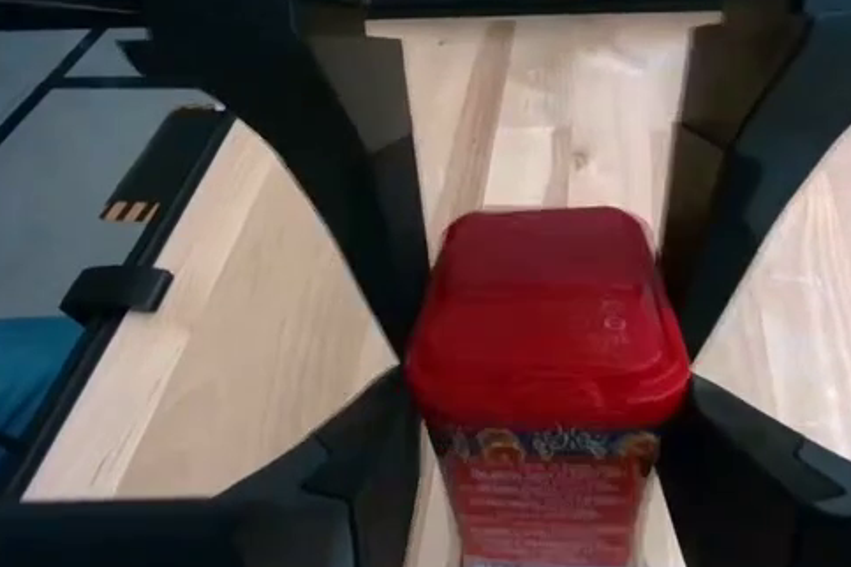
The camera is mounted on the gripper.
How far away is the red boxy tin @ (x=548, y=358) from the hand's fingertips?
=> approx 2.1 centimetres
